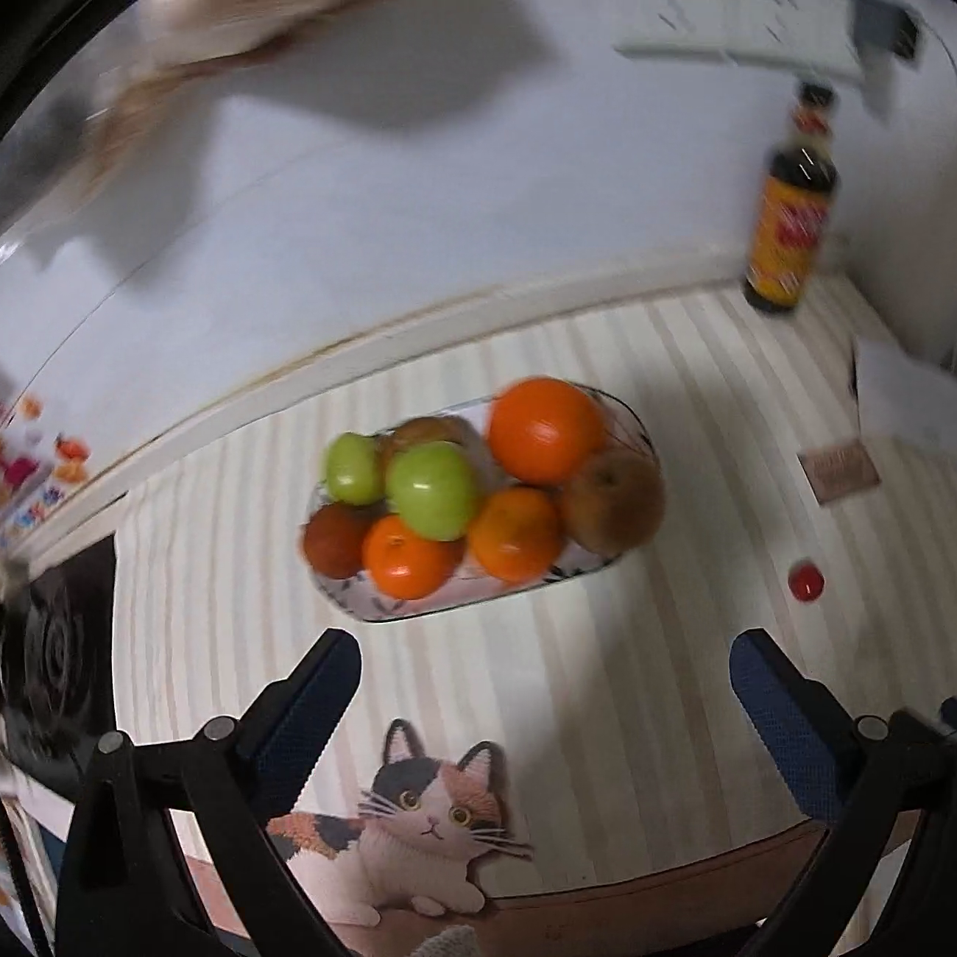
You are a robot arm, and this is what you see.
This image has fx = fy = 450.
Seen from the camera, the printed cat @ (431, 816) lies at a depth of 255 mm.
Seen from the camera, the dark sauce bottle @ (803, 177) lies at a depth of 241 mm.
Seen from the camera, the patterned plate @ (357, 596) lies at a depth of 307 mm.
